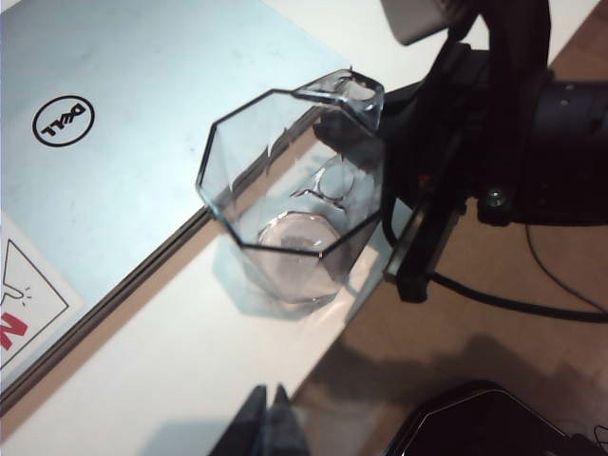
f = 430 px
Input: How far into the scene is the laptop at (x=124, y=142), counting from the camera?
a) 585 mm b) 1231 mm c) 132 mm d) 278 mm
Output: d)
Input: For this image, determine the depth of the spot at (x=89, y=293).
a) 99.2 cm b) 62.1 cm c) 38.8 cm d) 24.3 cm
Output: d)
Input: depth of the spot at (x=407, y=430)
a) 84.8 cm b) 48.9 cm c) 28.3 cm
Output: a)
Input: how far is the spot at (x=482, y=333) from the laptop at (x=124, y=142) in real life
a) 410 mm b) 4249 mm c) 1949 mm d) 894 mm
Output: d)
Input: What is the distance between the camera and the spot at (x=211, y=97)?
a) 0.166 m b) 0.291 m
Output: b)
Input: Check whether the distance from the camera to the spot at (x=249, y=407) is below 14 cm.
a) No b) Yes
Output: b)
